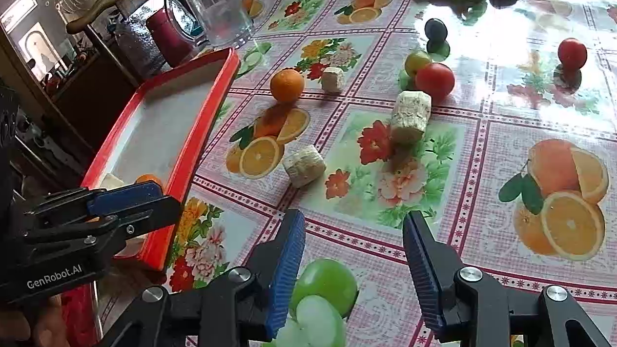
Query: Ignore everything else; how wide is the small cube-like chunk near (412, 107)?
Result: 26 mm
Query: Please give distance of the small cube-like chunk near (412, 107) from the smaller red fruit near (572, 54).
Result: 166 mm
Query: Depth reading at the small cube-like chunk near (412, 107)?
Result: 213 mm
